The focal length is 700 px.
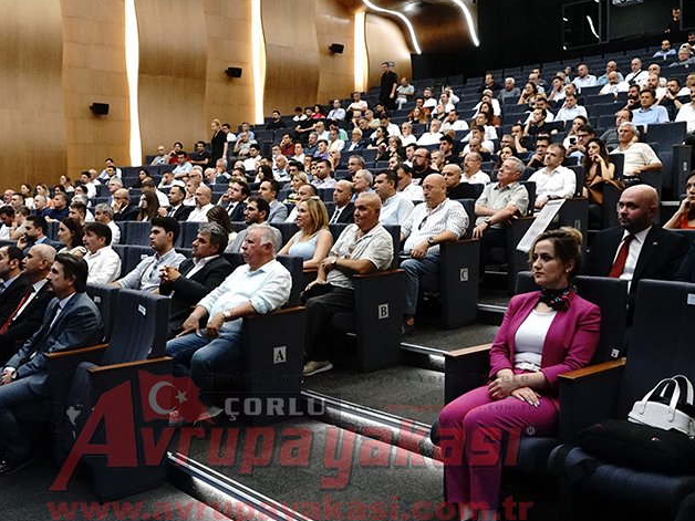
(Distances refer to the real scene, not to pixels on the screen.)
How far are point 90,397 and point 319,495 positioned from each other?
802mm

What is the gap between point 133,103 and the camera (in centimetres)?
1020

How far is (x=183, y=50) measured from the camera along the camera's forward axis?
1061cm

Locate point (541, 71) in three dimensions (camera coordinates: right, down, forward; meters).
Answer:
(2.90, -2.84, 10.82)

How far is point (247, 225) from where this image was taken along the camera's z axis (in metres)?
3.93

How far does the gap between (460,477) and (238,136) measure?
27.0 ft

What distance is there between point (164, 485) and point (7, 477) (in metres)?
0.60

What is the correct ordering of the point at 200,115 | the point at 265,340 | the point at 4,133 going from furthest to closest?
the point at 200,115 → the point at 4,133 → the point at 265,340

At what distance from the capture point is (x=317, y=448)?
2508 mm

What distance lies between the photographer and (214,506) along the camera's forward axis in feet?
7.19

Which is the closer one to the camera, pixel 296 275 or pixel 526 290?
pixel 526 290

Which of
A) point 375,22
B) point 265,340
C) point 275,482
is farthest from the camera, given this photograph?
point 375,22

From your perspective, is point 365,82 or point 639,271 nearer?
point 639,271

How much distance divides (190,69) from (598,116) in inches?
263

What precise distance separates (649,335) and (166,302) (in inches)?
59.8

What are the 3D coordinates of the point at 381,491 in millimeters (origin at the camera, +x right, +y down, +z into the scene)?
(101, 712, 2164)

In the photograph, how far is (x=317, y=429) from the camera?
267 cm

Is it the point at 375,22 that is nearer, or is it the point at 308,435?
the point at 308,435

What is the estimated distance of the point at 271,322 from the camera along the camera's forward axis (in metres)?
2.73

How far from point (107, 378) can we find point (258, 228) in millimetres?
926

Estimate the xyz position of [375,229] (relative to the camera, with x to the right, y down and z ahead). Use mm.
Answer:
(128, -145, 3307)

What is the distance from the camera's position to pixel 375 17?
14.2 m

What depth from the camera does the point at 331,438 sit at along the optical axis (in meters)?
2.59
